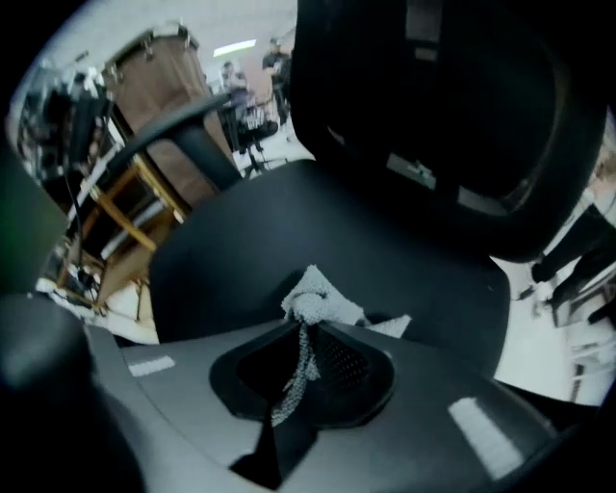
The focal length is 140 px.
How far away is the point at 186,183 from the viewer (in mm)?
467

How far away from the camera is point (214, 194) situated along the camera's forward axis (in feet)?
1.929

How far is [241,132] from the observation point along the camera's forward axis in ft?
2.669

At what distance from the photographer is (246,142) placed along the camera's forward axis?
0.886m

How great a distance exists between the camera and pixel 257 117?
2.642ft

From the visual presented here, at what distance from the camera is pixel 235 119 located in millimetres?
724

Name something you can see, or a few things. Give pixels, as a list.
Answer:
- crumpled grey-white cloth [320, 304]
- black chair seat [279, 225]
